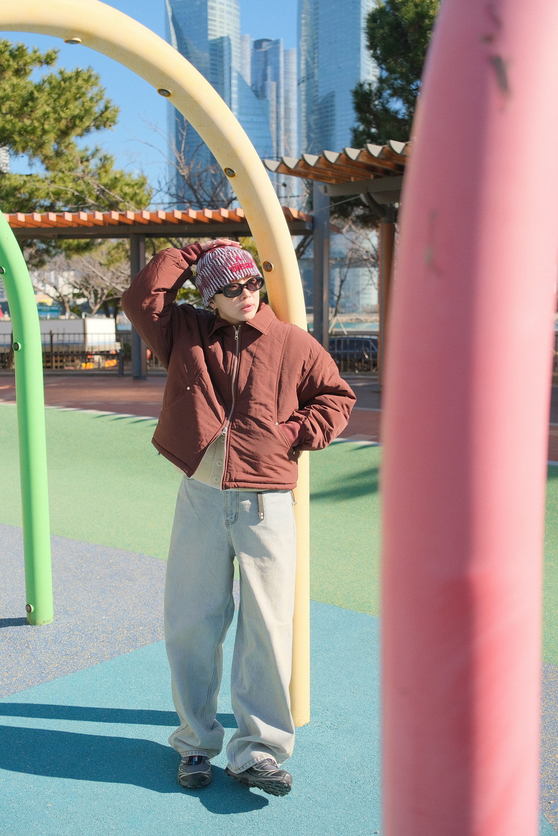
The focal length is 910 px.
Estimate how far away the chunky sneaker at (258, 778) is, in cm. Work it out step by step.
Edge pixels: (226, 767), (290, 790)
Actual span parallel to the image plane ≈ 21.7 cm
Span in pixels = √((290 - 226)² + (790 - 767)²) = 68 px
Distance = focal length · actual span / span in pixels = 910 · 21.7 / 68 = 290.4 cm
